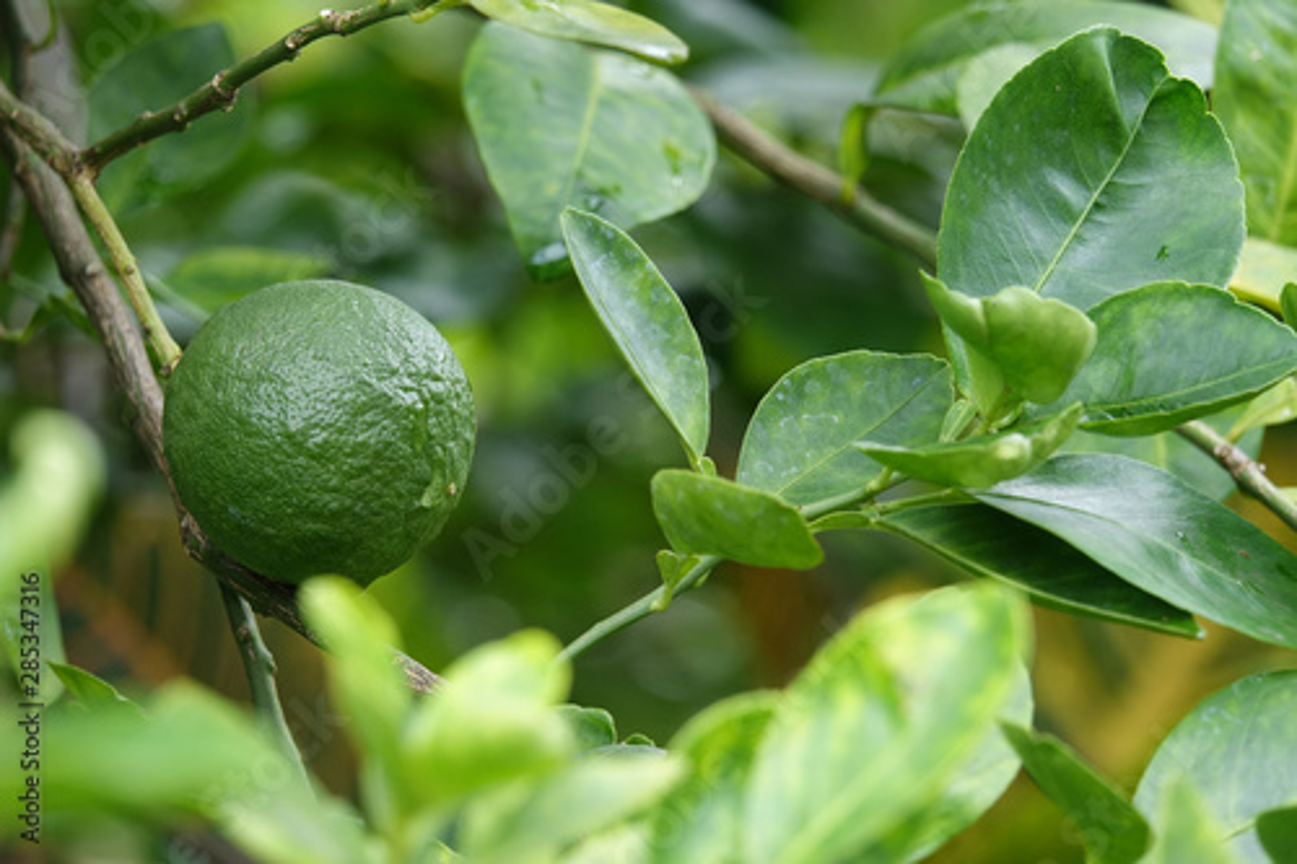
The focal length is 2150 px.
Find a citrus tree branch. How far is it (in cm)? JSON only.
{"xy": [818, 182], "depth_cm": 52.4}
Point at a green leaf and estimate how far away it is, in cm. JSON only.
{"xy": [1033, 564], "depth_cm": 33.5}
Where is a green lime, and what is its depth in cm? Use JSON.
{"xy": [320, 432], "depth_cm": 35.5}
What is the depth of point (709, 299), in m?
0.649
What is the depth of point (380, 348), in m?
0.362
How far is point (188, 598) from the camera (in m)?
0.631
